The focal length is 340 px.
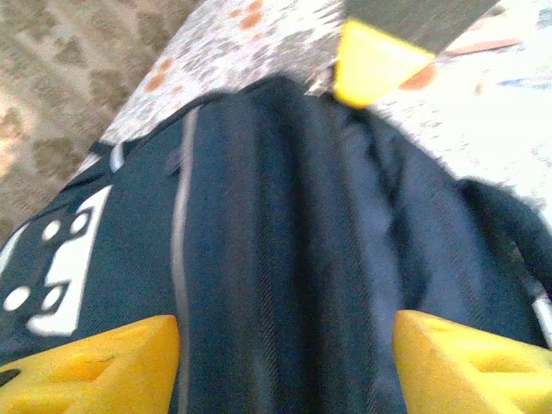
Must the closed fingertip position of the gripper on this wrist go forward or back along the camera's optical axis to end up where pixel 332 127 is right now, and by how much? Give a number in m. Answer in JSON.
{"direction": "forward", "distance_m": 0.062}

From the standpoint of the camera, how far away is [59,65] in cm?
48.7

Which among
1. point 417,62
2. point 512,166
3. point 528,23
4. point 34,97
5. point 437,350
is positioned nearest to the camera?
point 437,350

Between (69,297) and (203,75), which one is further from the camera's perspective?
(203,75)

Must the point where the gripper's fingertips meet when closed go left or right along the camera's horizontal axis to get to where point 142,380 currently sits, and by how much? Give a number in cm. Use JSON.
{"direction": "left", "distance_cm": 3.2}

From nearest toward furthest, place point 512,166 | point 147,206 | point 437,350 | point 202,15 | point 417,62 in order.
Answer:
point 437,350, point 417,62, point 147,206, point 512,166, point 202,15

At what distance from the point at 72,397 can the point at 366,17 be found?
131 mm

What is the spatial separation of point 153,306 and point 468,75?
1.052 feet

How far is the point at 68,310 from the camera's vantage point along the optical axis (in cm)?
21.4

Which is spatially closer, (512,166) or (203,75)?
(512,166)

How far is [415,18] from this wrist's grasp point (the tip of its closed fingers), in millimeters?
108

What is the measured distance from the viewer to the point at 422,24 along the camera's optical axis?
112mm

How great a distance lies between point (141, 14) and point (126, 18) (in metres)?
0.032

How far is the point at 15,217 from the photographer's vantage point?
0.469 meters

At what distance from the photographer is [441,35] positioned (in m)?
0.113

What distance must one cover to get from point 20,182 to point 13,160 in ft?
0.100

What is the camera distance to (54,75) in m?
0.484

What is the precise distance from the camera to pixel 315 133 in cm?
15.2

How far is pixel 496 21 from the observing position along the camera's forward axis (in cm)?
29.5

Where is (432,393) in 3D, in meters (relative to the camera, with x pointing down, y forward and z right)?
(0.039, 0.070, 0.032)

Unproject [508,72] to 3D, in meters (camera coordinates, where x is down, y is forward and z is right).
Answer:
(-0.117, 0.288, 0.199)

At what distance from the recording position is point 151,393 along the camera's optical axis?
7.7cm

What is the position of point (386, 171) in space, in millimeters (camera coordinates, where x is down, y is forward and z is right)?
(-17, 156, 50)

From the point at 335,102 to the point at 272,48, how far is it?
0.335m

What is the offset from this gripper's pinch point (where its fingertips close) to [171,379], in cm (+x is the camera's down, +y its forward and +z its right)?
(1.1, -0.5, -3.1)

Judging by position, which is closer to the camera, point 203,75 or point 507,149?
point 507,149

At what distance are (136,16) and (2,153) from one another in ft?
1.021
